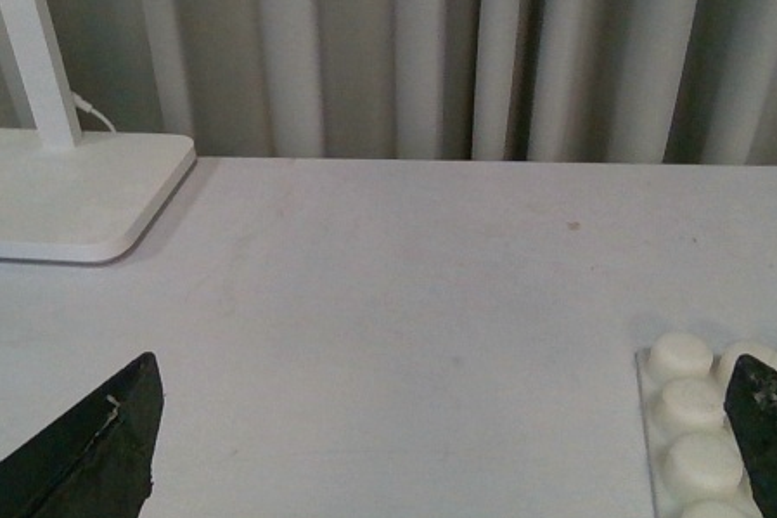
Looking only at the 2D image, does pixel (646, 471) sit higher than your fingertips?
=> no
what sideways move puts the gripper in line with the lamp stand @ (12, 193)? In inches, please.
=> 10 in left
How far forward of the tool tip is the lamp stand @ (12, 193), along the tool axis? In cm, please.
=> ~33 cm
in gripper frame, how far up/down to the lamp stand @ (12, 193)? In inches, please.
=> 6 in down
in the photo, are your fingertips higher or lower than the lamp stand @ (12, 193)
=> lower
